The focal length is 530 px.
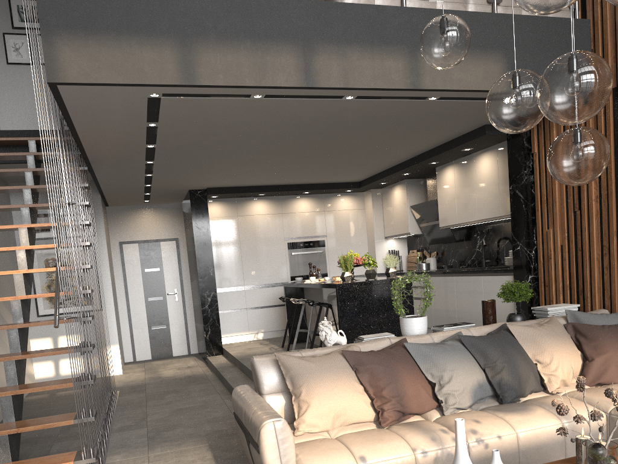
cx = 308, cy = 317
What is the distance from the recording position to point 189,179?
6997mm

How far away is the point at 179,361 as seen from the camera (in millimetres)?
8668

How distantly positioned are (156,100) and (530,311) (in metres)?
4.07

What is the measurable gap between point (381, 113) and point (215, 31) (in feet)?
5.49

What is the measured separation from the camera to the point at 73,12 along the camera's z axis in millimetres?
3318

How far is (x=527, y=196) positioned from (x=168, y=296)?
6109mm

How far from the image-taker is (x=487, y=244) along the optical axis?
275 inches

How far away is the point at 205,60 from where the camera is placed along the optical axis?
358cm

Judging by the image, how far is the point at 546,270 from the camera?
5333mm

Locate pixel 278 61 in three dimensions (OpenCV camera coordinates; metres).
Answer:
(-0.22, -1.81, 3.73)

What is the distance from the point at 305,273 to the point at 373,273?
304 cm

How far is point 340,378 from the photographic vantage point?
127 inches

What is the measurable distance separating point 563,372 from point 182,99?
3.31 meters

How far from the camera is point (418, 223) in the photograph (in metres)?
8.12

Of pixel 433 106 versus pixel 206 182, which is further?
pixel 206 182

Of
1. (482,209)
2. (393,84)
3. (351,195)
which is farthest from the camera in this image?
(351,195)

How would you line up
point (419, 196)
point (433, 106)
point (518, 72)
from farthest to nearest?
point (419, 196) → point (433, 106) → point (518, 72)

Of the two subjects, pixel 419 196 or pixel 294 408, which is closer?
pixel 294 408

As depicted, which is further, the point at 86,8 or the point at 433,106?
the point at 433,106

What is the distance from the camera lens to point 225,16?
3.60 metres

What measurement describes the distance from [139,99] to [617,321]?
3823 mm

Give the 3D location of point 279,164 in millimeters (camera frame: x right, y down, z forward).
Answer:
(-361, -1899, 6516)

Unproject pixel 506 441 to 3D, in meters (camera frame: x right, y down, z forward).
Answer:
(1.10, 0.69, 2.96)
